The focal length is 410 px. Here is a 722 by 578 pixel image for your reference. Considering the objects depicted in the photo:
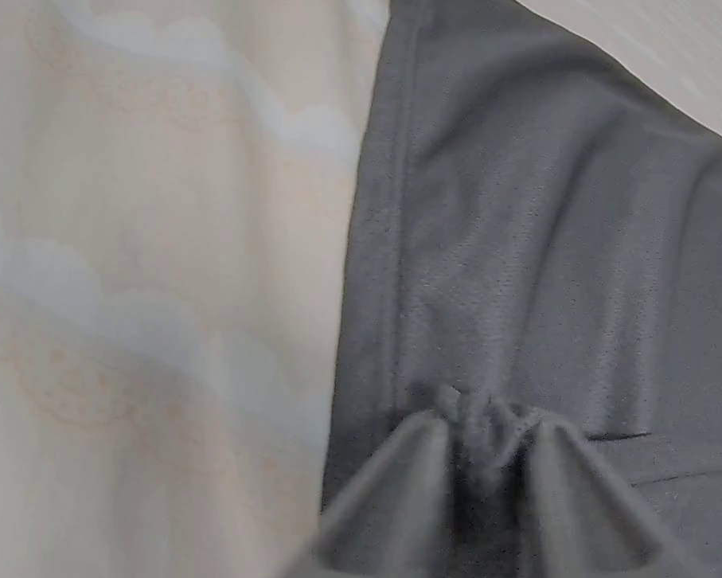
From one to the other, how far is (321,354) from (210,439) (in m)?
0.033

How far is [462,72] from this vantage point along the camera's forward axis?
0.488 ft

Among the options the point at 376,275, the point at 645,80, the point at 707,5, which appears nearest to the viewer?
the point at 376,275

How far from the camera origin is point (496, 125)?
14.8cm

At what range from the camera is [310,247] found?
11.8 centimetres

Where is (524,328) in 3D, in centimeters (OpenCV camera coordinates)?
(5.0, 1.4, 12.3)

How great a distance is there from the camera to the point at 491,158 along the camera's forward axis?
14.1 cm

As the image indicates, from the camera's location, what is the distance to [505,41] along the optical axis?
160mm

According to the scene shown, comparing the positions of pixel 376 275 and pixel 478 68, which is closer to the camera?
pixel 376 275

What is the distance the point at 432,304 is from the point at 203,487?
0.241ft

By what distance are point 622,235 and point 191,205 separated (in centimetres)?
16.0

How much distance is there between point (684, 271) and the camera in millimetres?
158

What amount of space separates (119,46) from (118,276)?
0.076 metres

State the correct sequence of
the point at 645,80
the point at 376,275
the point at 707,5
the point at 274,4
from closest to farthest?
the point at 376,275
the point at 274,4
the point at 645,80
the point at 707,5

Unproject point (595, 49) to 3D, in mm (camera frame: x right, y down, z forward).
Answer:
(124, -131, 177)

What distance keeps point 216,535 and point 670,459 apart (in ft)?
0.466

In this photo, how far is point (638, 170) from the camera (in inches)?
6.70

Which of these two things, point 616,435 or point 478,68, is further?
point 478,68

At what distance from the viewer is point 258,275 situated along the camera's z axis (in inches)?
4.37

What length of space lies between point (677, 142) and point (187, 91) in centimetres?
25.8

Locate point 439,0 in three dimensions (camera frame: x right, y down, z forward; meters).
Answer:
(0.028, -0.128, 0.155)

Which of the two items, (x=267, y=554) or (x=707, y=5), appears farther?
(x=707, y=5)

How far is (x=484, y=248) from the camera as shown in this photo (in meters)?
0.127
